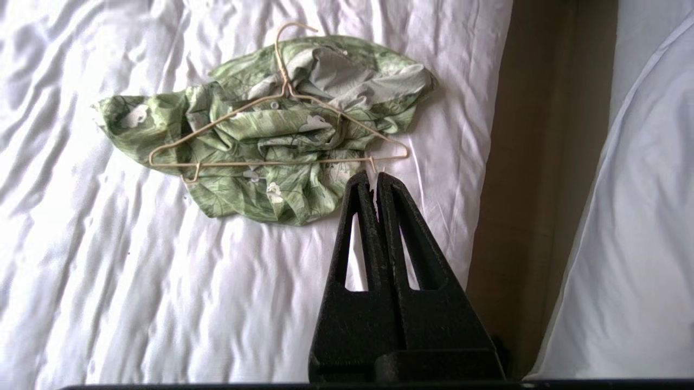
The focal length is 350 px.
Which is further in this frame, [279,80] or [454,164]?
[454,164]

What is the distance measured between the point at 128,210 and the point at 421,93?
19.69 inches

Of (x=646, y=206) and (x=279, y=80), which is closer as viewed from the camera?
(x=279, y=80)

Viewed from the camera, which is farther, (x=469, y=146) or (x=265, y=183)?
(x=469, y=146)

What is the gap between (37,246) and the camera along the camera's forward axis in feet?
1.60

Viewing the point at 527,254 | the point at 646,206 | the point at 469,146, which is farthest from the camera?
the point at 527,254

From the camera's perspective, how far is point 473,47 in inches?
26.59

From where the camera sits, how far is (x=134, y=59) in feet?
1.78

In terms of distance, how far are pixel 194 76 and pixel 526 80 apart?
4.580ft

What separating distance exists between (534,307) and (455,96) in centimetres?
101.3

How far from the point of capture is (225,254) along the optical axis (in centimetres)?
54.0

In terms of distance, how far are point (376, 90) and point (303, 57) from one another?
13.0cm

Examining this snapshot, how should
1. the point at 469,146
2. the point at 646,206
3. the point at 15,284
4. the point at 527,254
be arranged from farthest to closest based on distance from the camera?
the point at 527,254
the point at 646,206
the point at 469,146
the point at 15,284

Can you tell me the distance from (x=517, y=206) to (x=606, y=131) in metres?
0.39

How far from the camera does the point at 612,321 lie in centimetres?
85.0

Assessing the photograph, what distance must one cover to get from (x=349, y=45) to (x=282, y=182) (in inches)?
10.20

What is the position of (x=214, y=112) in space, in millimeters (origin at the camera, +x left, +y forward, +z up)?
(202, 526, 128)

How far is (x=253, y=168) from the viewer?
549 millimetres

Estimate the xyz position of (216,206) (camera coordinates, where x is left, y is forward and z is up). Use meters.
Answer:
(0.202, 0.535, -0.015)

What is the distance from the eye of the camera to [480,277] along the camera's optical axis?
4.265ft

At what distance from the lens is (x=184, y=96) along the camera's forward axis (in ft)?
1.74

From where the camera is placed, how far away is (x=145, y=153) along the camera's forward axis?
503 millimetres

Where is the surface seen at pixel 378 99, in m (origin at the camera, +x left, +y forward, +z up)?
(-0.050, 0.581, 0.163)
